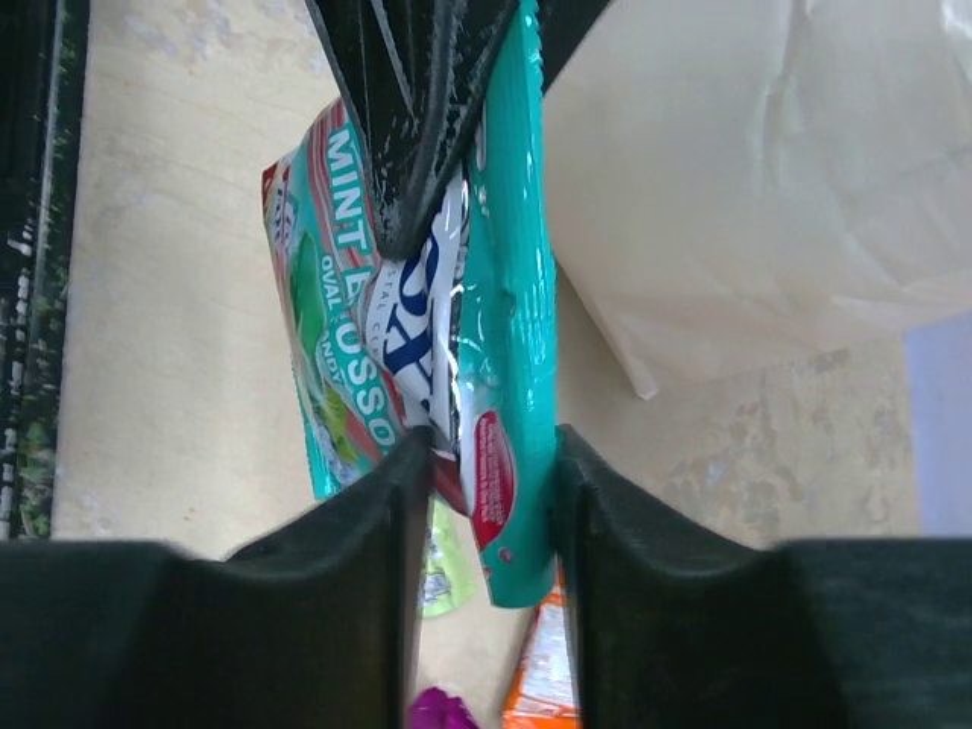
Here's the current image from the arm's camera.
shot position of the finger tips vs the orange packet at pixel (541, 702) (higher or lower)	higher
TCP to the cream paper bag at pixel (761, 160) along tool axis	149mm
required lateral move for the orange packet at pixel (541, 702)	right
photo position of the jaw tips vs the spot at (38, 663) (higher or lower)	higher
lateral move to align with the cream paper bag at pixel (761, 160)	115mm to the right
